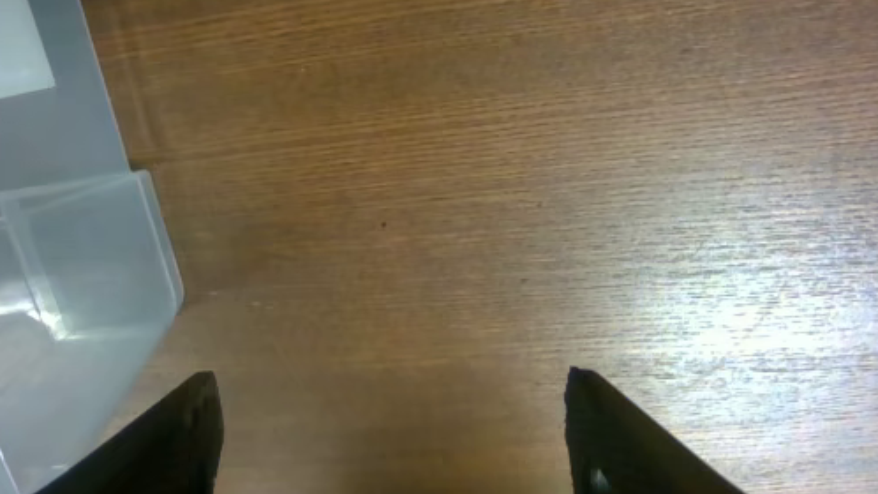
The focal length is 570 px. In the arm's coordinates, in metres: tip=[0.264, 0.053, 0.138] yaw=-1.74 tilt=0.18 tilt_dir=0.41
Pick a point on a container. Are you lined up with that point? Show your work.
Container: pixel (4, 284)
Where the gripper would land: (418, 180)
Error right in the image ≈ -0.196 m
Error up in the image ≈ -0.057 m
Image right, in the arm's axes = (cos(yaw), sin(yaw)) = (cos(-1.74), sin(-1.74)) = (-0.168, -0.986)
Image up, in the arm's axes = (-sin(yaw), cos(yaw)) = (0.986, -0.168)
Move = error right × image right + error up × image up = -0.196 × (-0.168, -0.986) + (-0.057) × (0.986, -0.168) = (-0.023, 0.203) m
New position = tip + move = (0.264, 0.053) + (-0.023, 0.203) = (0.241, 0.256) m
Distance to move = √((-0.023)² + 0.203²) = 0.204 m
Lined up (within 0.02 m)? 0.204 ≥ 0.02, so no
